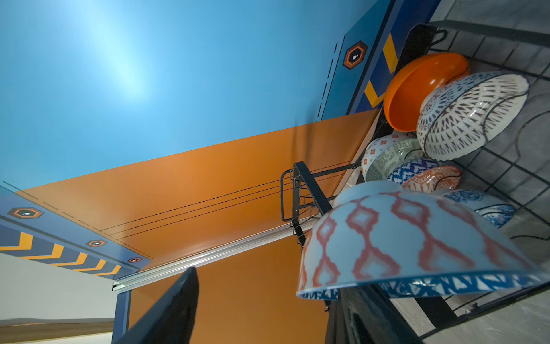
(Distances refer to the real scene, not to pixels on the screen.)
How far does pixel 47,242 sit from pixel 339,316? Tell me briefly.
Looks like 0.709 m.
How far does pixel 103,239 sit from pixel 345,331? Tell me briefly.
Looks like 0.697 m.
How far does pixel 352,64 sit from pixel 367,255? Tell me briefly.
Looks like 0.374 m.
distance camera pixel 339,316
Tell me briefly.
That's 0.091 m.
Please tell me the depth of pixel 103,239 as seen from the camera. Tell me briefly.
The depth is 0.548 m.
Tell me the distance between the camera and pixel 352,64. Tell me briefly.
0.362 m or so.
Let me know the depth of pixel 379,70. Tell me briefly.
The depth is 0.392 m.
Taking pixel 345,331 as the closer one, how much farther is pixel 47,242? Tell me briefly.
by 0.398 m
